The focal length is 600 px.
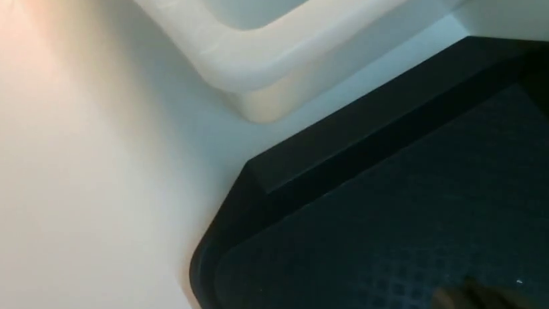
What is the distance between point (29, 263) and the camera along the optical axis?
388mm

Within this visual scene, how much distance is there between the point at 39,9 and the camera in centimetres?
45.8

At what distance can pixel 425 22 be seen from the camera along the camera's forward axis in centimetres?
42.6

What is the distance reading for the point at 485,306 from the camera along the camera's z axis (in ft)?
0.33

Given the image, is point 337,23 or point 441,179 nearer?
point 337,23

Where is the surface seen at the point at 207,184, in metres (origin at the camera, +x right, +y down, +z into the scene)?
(-0.045, 0.020, 0.405)

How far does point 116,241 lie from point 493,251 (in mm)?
241

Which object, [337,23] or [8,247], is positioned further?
[8,247]

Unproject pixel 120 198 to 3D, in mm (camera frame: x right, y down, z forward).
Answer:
(-103, 30, 403)

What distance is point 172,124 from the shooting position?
0.42m

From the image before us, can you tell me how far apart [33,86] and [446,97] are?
289mm

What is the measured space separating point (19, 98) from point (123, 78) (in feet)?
0.25

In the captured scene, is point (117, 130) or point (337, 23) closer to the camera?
point (337, 23)

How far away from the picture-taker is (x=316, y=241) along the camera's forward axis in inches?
15.30

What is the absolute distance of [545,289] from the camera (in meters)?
0.38

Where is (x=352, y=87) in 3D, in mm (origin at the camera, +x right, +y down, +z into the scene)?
(55, -47, 429)

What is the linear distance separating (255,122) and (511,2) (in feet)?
0.67

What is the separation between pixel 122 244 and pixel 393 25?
0.22 m

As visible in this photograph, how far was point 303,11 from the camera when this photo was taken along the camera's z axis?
287 millimetres

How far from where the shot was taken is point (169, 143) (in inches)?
16.41

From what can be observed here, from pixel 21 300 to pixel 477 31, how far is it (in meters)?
0.36
